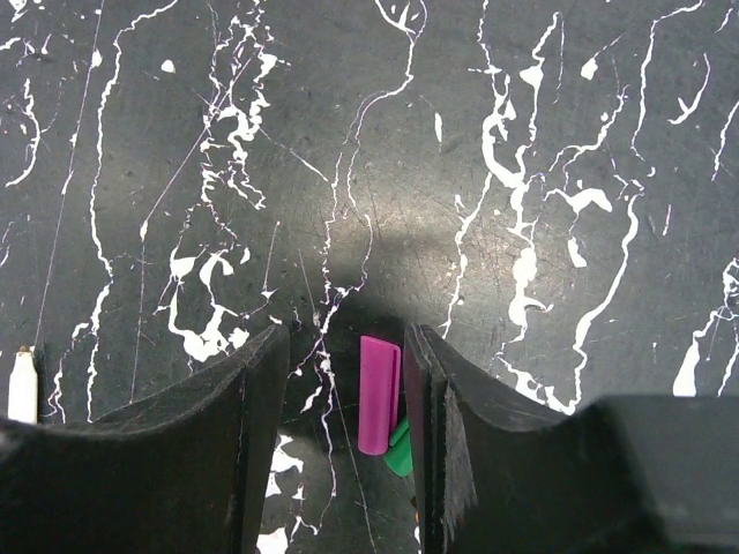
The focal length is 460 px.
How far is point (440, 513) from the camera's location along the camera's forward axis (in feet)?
0.292

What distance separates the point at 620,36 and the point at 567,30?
20 mm

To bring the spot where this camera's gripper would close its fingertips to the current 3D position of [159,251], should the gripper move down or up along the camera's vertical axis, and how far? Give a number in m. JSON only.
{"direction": "up", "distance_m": 0.028}

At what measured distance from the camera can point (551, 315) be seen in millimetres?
168

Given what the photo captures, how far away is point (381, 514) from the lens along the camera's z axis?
171 mm

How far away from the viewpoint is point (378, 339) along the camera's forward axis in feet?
0.545

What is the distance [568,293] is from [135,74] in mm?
180

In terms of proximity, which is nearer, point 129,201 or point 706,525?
point 706,525

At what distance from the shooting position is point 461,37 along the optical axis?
0.541 feet

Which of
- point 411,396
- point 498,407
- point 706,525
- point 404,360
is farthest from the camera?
point 404,360

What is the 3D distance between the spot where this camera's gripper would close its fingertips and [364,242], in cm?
3.6

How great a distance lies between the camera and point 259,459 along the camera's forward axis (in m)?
0.104

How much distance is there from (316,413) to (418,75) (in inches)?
5.14

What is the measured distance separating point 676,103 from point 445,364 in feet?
0.465

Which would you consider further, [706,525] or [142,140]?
[142,140]

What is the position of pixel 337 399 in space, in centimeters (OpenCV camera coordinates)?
(-1.2, 4.4, 17.0)

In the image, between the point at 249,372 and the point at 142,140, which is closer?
the point at 249,372

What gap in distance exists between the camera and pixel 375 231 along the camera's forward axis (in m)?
0.168

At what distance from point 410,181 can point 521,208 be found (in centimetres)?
4.2

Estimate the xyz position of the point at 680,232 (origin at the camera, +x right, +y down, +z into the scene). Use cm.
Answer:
(11.5, -1.8, 16.7)

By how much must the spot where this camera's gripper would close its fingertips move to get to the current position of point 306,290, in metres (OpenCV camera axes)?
(-0.016, -0.013, 0.019)

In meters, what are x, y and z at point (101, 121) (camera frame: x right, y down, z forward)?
(-0.100, -0.059, 0.167)

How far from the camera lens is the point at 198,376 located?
95 millimetres

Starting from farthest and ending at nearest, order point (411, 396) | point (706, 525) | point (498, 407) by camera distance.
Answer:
point (411, 396)
point (498, 407)
point (706, 525)

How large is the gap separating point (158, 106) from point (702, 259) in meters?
0.210

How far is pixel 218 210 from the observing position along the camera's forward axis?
16.8 cm

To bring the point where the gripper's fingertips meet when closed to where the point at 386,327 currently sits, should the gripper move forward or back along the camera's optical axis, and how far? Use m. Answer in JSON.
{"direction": "forward", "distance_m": 0.019}
